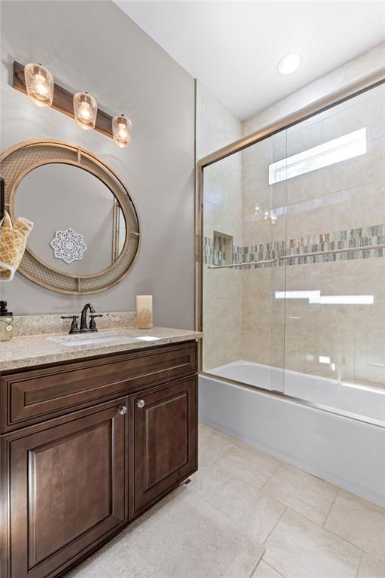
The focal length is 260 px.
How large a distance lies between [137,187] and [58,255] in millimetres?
762

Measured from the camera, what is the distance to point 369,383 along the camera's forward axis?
6.63ft

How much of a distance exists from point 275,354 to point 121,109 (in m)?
2.21

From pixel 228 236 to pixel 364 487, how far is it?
208 cm

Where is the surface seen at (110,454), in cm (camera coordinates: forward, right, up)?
(102, -32, -64)

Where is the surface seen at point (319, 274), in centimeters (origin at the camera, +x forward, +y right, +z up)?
(231, 112, 13)

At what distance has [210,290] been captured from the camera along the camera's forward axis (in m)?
2.47

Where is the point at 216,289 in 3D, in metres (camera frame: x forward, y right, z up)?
(2.53, 0.23, 0.00)

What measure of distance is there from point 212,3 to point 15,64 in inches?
54.3

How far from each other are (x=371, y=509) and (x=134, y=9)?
3.29 m

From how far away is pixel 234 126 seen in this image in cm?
285

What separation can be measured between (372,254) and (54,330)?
2.30 meters

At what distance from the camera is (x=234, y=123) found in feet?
9.32

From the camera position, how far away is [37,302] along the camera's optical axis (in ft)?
4.40

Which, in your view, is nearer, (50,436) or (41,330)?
(50,436)

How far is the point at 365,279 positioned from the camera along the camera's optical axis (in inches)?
82.4

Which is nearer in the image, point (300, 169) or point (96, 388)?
point (96, 388)

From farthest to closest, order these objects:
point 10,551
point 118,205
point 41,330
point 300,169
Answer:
point 300,169, point 118,205, point 41,330, point 10,551

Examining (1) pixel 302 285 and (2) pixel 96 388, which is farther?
(1) pixel 302 285

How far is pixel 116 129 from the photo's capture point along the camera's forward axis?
1.66 m

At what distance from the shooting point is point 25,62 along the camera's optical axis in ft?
4.38

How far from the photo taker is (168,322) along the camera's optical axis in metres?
2.09

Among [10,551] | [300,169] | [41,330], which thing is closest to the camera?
[10,551]
